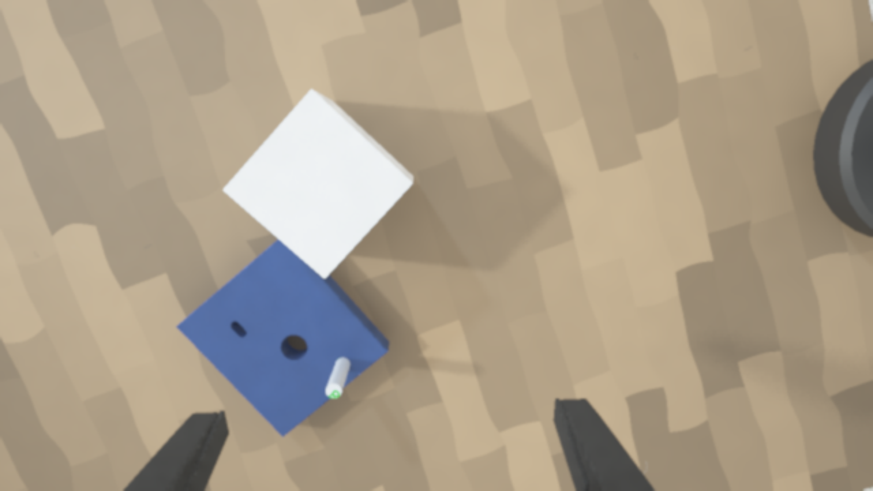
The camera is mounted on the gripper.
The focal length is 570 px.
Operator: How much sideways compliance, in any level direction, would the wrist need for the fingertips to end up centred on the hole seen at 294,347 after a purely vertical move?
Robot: 5 centimetres
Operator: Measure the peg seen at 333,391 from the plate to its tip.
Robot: 3 centimetres
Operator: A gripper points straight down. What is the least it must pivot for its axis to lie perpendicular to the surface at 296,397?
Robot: 0°
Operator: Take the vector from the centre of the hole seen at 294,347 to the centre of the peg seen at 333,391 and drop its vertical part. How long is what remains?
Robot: 2 centimetres
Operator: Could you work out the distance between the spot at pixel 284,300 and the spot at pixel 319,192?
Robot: 7 centimetres
